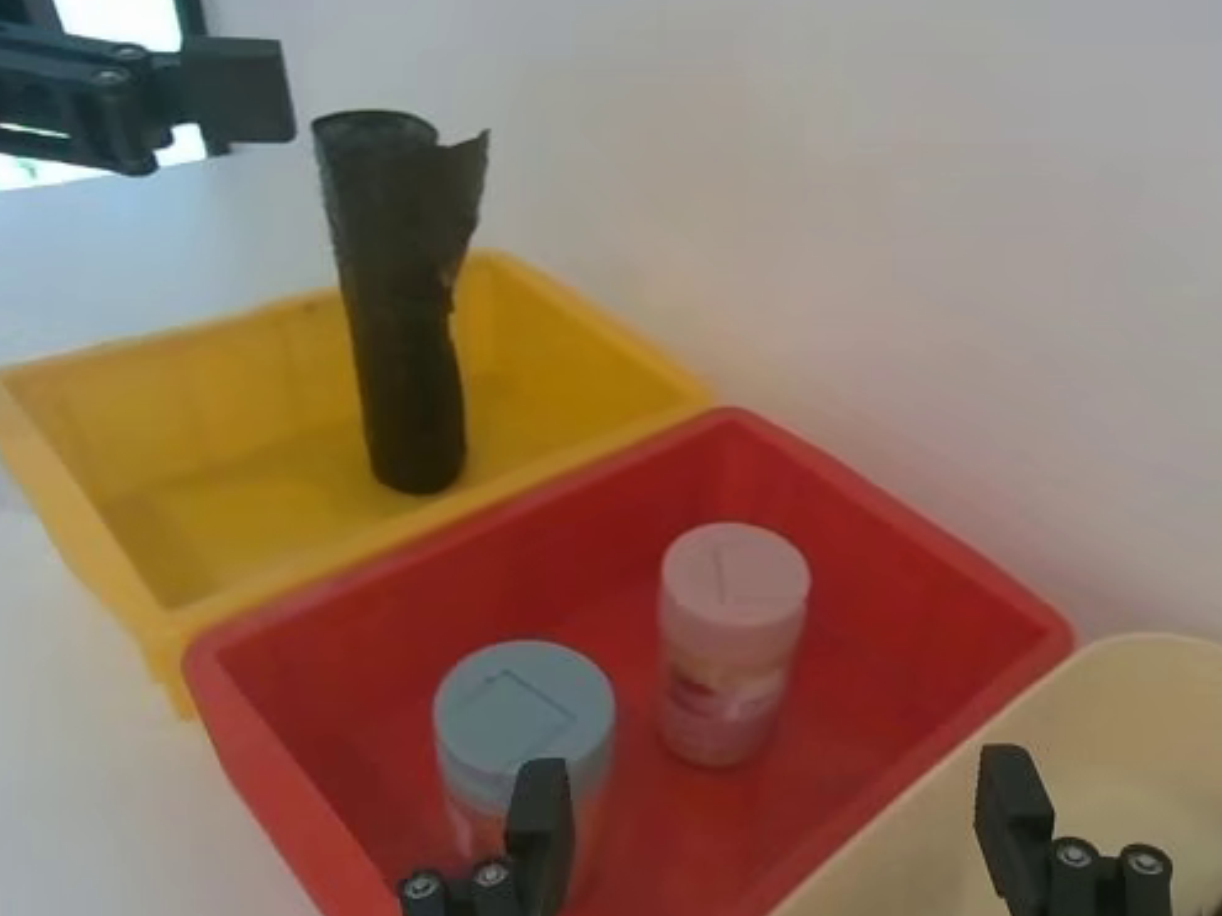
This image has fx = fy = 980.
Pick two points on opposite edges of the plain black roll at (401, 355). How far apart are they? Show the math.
True size ≈ 16.3 cm
Opposite edges: (401, 114), (401, 490)
Size in pixels = 490 − 114 = 376 px
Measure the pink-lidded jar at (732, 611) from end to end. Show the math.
True size ≈ 9.0 cm
Opposite edges: (720, 767), (740, 523)
Size in pixels = √((740 − 720)² + (767 − 523)²) = 245 px
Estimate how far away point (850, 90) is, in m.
0.393
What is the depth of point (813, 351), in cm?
46.4
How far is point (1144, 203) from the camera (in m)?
0.330
